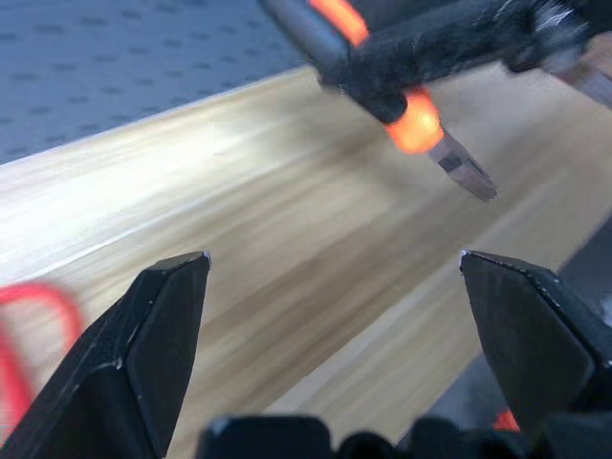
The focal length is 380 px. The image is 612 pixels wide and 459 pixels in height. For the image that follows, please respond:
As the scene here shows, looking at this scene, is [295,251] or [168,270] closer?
[168,270]

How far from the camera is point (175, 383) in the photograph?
0.078 meters

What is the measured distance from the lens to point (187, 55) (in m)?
0.276

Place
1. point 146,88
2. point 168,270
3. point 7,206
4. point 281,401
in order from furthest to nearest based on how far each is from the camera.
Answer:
point 146,88, point 7,206, point 281,401, point 168,270

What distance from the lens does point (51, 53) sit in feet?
0.712

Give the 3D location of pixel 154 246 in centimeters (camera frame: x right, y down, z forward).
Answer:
(-9.3, 0.9, 23.2)

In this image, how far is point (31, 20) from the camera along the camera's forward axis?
0.201 metres

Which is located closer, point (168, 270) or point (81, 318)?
point (168, 270)

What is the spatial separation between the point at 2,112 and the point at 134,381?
0.242m

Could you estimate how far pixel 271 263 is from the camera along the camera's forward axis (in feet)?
0.779

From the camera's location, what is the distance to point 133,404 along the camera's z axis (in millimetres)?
63

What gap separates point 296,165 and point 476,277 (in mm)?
205

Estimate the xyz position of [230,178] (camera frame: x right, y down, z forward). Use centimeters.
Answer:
(-5.4, -3.8, 27.1)

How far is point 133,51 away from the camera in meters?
0.247

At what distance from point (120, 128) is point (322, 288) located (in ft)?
0.628

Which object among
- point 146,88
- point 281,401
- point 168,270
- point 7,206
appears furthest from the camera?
point 146,88

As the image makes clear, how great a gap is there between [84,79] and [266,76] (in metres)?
0.157

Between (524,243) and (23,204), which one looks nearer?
(23,204)

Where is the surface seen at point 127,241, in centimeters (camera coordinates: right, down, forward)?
(-10.9, 0.6, 23.0)

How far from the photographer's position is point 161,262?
3.66 inches

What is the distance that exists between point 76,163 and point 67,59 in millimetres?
66

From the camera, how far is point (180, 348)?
0.081m

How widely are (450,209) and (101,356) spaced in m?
0.268
